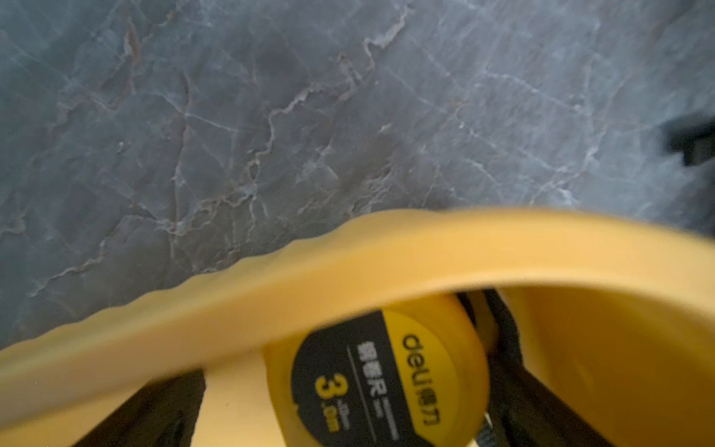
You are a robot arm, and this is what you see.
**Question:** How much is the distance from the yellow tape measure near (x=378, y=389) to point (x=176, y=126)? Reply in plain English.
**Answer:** The yellow tape measure near (x=378, y=389) and point (x=176, y=126) are 8.7 centimeters apart.

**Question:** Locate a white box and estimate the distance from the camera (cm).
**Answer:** I'd need a view that shows the white box, and this one doesn't.

